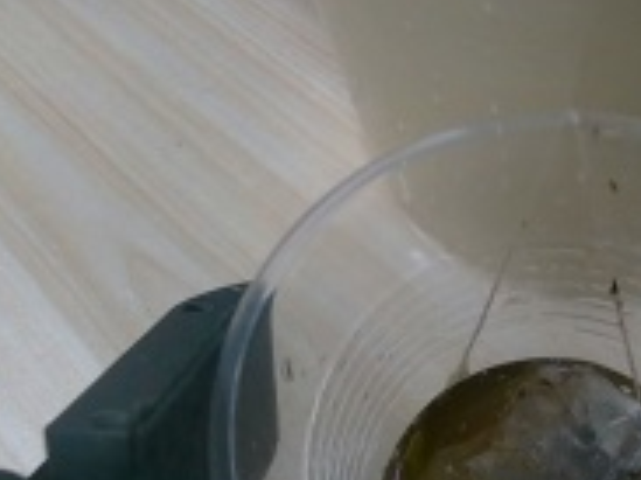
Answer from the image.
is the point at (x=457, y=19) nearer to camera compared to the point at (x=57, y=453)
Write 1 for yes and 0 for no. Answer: 0
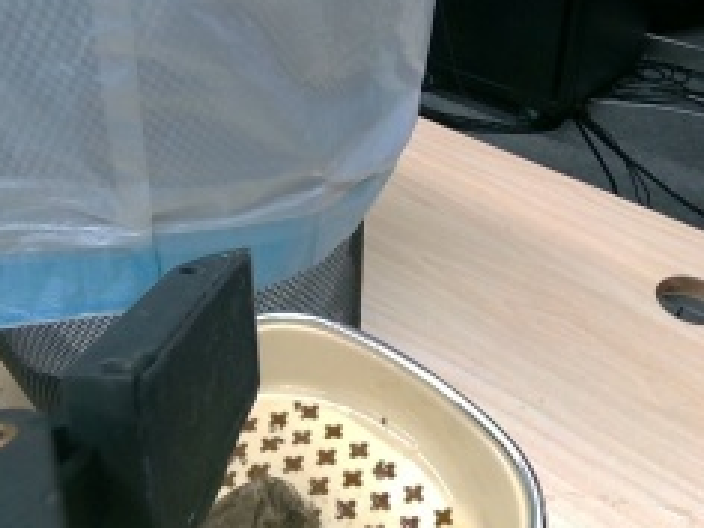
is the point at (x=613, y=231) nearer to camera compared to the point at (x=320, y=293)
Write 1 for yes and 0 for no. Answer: 0
